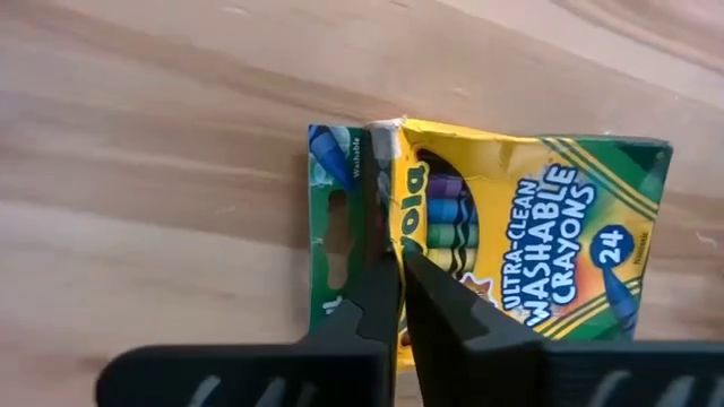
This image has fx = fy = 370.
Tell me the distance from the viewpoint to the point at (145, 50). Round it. 10 cm
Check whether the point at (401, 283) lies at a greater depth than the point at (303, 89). no
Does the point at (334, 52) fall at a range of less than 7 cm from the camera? no
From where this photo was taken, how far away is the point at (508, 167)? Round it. 12 cm
